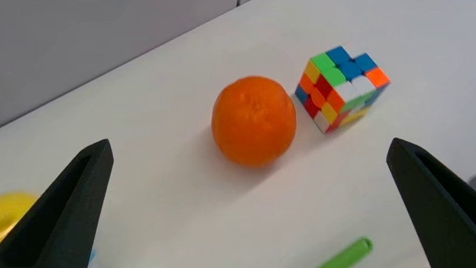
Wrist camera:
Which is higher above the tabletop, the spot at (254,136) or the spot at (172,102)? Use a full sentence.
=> Of the spot at (254,136) and the spot at (172,102), the spot at (254,136) is higher.
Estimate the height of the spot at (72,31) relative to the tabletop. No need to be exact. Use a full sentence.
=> Measured up from the tabletop, the spot at (72,31) is at 7cm.
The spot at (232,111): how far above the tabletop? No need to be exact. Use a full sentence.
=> Relative to the tabletop, the height of the spot at (232,111) is 6cm.
